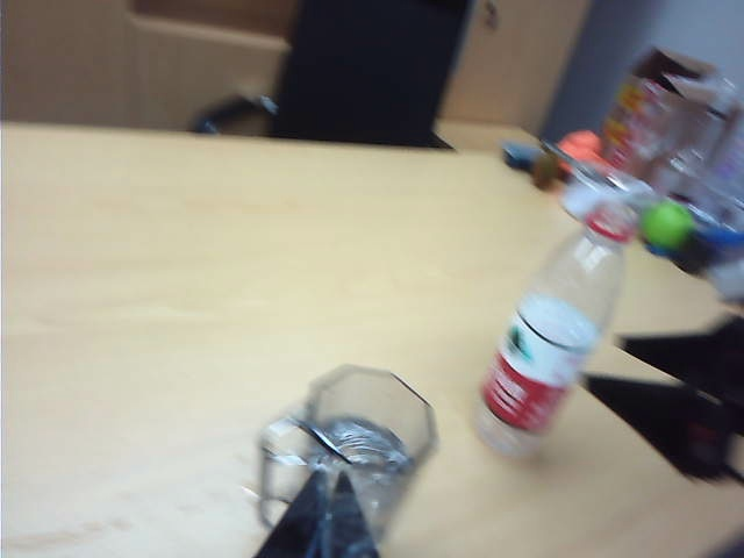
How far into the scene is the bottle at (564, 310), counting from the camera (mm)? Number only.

403

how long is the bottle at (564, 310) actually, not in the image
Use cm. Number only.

23.6

